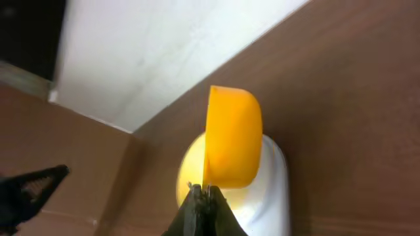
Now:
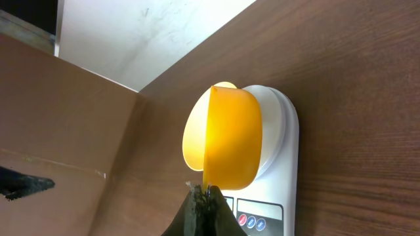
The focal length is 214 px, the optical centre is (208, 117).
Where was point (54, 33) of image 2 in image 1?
[50, 79]
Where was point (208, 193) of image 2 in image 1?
on the gripper
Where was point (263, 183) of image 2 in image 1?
[258, 227]
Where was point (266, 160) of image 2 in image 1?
[259, 204]
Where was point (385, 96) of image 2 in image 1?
[358, 141]
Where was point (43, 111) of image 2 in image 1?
[35, 156]
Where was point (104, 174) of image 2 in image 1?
[93, 221]
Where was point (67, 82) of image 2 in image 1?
[61, 126]
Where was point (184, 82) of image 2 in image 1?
[177, 124]
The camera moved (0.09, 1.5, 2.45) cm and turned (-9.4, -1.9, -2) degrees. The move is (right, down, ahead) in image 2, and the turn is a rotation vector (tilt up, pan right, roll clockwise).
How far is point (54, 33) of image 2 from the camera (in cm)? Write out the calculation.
Match in image 1: (50, 79)
Lens distortion: small
With the camera's turn undone = (50, 79) rotated by (9.4, 1.9, 2) degrees = (56, 37)
Parallax in y = 37 − 33 = 4 px, too small to triangulate
Depth ≈ 90.3 cm
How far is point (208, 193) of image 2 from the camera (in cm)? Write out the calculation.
Match in image 1: it moves with the camera, so can't triangulate
Depth ≈ 8.8 cm
